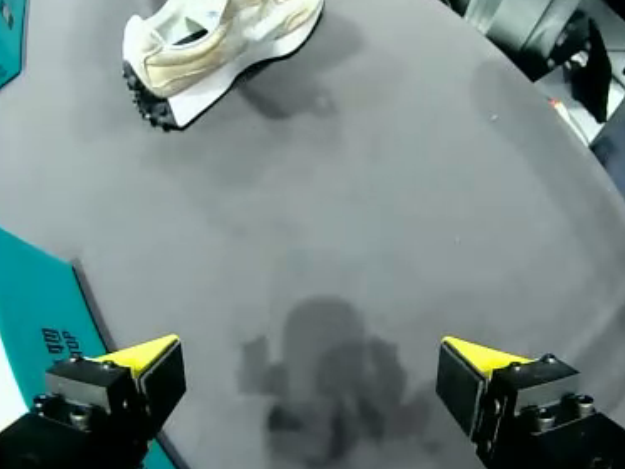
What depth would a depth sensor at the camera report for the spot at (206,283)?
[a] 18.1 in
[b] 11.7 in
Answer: b
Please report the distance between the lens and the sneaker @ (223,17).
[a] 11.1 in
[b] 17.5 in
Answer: a
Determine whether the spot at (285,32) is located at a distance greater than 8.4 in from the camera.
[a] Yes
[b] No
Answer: a
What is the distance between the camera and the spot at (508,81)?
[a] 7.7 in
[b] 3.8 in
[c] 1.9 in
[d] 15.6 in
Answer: d
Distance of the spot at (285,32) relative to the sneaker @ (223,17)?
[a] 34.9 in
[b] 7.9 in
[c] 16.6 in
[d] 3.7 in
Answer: d
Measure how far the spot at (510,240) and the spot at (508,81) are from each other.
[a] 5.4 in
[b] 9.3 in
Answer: b
